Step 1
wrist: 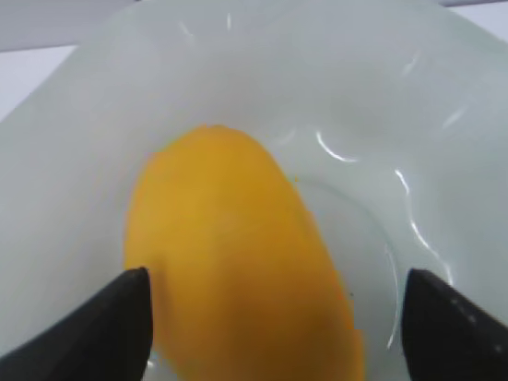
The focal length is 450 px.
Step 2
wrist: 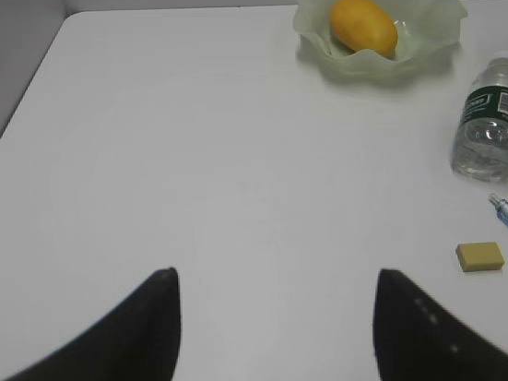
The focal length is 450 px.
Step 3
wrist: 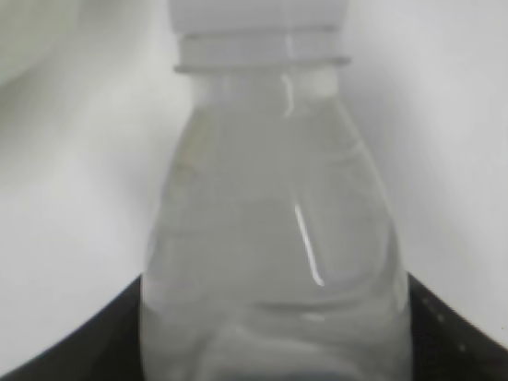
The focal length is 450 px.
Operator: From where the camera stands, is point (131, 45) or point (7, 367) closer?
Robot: point (131, 45)
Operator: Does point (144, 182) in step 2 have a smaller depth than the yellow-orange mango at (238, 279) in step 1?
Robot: no
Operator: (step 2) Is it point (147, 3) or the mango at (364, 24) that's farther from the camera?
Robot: point (147, 3)
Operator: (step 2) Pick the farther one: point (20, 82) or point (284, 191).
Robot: point (20, 82)
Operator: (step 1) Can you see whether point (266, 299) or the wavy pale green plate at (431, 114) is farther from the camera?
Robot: wavy pale green plate at (431, 114)
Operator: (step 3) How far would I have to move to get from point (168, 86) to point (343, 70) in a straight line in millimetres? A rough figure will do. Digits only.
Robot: 71
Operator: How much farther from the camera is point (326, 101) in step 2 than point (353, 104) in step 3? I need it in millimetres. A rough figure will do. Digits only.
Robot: 343
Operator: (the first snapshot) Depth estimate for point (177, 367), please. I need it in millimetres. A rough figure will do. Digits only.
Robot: 132
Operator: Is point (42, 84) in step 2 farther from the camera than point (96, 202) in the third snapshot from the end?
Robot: yes
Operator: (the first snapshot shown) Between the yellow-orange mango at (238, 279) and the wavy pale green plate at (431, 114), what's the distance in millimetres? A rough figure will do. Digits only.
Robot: 94
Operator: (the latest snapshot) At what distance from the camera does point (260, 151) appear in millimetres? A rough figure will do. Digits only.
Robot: 201
